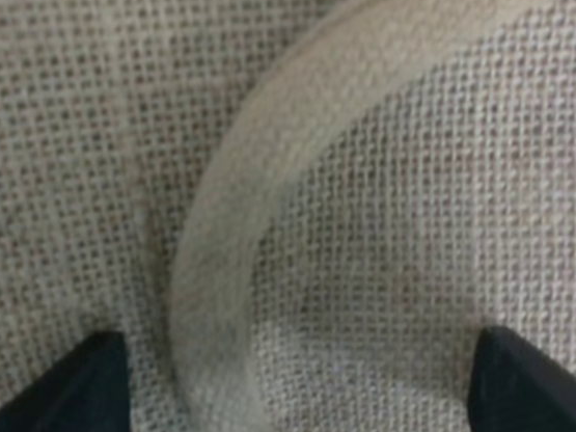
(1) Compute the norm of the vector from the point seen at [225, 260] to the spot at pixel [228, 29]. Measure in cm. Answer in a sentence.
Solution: The distance separating the point seen at [225, 260] and the spot at pixel [228, 29] is roughly 3.9 centimeters.
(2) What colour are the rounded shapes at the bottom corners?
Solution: They are black or very dark grey.
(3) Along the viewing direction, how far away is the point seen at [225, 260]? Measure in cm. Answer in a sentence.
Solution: The distance from the camera to the point seen at [225, 260] is 11.1 centimeters.
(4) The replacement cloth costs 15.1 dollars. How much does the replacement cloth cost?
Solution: 15.1 dollars
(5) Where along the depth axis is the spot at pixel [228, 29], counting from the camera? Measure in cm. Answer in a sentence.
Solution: The photo places the spot at pixel [228, 29] at a depth of 10.0 centimeters.
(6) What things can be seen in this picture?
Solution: Woven fabric, a curved pale band, and two dark shapes that are probably gripper fingertips.
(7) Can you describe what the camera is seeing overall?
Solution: The view is a blurry close-up of coarsely woven fabric. A smooth, pale curved band arcs across it from the top right down to the bottom. Two dark, rounded shapes, likely the gripper's fingers, show at the lower corners.
